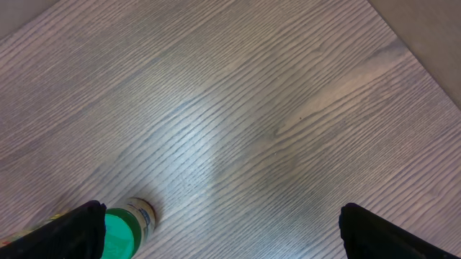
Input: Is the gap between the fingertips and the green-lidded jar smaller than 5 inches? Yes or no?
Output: no
